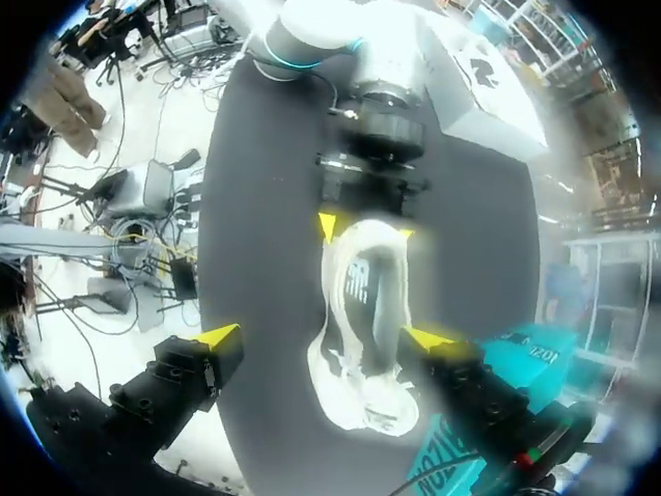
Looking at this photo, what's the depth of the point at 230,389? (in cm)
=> Around 26.1 centimeters.
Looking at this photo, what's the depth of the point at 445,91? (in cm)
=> Around 27.7 centimeters.
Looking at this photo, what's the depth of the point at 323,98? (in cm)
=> Around 29.6 centimeters.
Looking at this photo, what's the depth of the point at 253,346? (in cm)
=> Around 27.0 centimeters.
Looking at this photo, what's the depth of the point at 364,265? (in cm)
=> Around 25.4 centimeters.
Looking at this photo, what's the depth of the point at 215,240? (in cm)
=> Around 26.9 centimeters.
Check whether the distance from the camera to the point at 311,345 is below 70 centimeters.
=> Yes.
